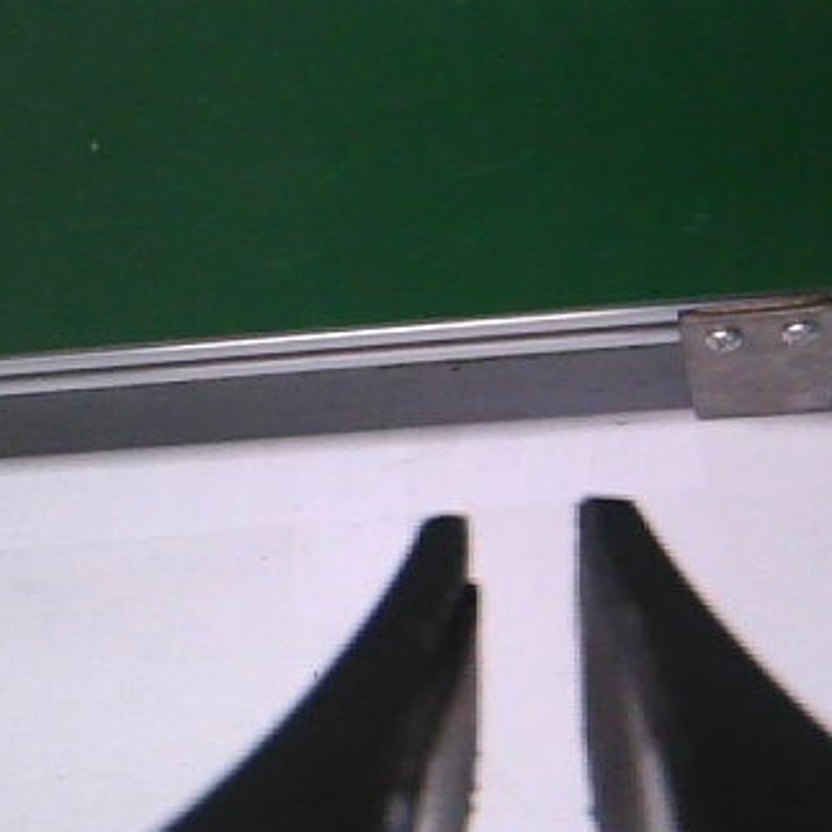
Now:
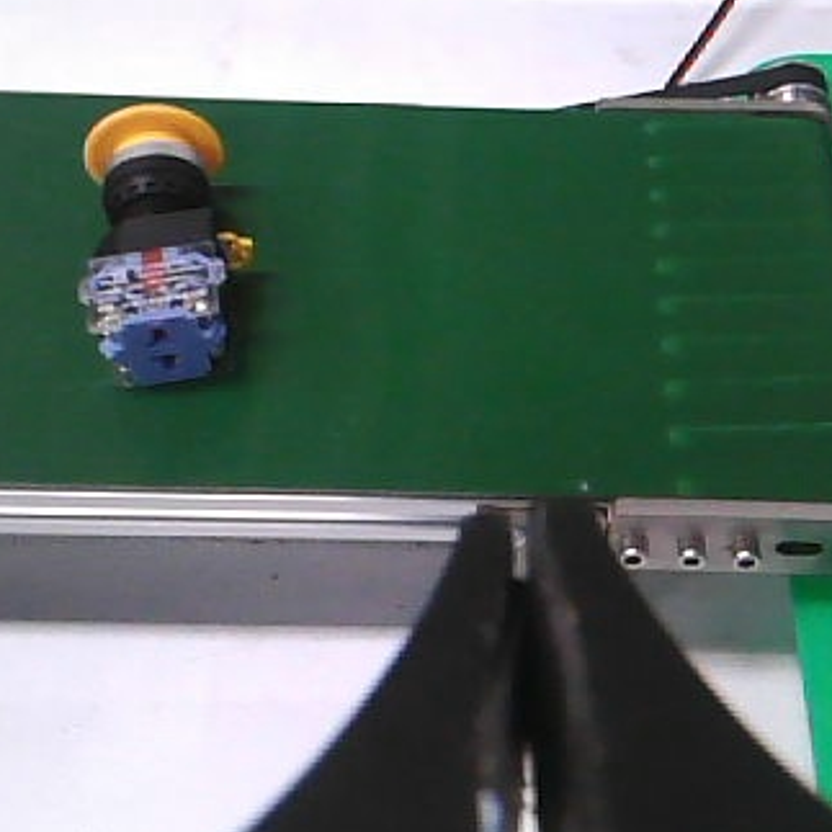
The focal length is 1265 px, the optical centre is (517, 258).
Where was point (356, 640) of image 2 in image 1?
[560, 432]
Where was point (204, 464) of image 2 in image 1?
[355, 295]
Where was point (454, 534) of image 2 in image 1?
[657, 341]
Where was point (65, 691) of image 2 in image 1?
[261, 516]
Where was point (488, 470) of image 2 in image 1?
[687, 268]
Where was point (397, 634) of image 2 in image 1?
[604, 421]
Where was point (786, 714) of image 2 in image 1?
out of view
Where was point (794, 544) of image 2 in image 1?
out of view
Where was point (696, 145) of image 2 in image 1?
out of view
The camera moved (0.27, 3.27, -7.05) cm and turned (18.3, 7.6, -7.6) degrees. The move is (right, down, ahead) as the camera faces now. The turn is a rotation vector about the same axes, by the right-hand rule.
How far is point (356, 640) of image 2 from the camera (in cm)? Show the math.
Match in image 1: (560, 432)
Lens distortion: small
Without the rotation = (560, 432) rotated by (-18.3, -7.6, 7.6) degrees = (331, 873)
Shift in y = 873 - 640 = 233 px
Pixels from centre = 873 - 258 = 615 px
Depth = (focal length * move down - pixels from centre * move ahead) / shift = (1265 * 3.27 - 615 * (-7.05)) / 233 = (4136.55 - (-4335.75)) / 233 = 8472.3 / 233 = 36.4 cm
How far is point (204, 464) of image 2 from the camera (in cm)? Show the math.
Match in image 1: (355, 295)
Lens distortion: small
Without the rotation = (355, 295) rotated by (-18.3, -7.6, 7.6) degrees = (132, 688)
Shift in y = 688 - 464 = 224 px
Pixels from centre = 688 - 258 = 430 px
Depth = (focal length * move down - pixels from centre * move ahead) / shift = (1265 * 3.27 - 430 * (-7.05)) / 224 = (4136.55 - (-3031.5)) / 224 = 7168.05 / 224 = 32.0 cm
